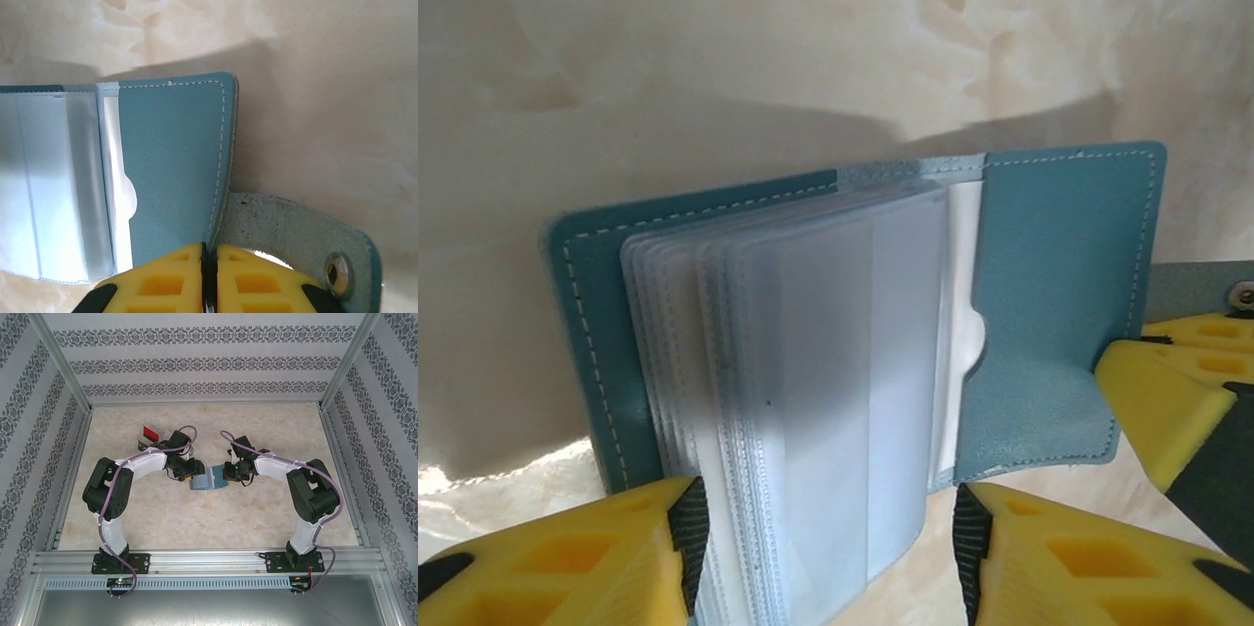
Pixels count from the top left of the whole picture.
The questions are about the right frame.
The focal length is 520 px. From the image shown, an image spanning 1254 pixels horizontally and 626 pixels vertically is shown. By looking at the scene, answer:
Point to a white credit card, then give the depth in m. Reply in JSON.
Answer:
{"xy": [964, 342], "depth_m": 0.144}

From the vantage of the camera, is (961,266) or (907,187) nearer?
(907,187)

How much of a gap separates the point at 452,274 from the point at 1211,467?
168 mm

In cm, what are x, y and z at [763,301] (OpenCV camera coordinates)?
(-1.0, -0.2, 8.2)

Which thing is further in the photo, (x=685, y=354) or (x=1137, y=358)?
(x=1137, y=358)

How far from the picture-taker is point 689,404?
0.09 metres

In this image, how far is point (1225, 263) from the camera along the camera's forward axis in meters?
0.16

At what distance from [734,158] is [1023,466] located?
13.6cm

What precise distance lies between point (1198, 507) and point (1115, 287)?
62mm

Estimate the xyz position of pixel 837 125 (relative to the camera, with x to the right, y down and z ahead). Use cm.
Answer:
(0.2, -4.1, 11.0)

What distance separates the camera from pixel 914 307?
0.361ft

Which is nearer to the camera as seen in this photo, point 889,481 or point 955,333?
point 889,481

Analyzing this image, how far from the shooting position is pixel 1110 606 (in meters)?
0.06

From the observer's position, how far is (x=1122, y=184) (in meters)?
0.14

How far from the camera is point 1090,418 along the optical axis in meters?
0.17

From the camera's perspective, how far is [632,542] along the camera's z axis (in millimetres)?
66

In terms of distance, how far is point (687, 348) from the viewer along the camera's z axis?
0.09m

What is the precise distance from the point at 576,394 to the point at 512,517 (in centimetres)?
2.8
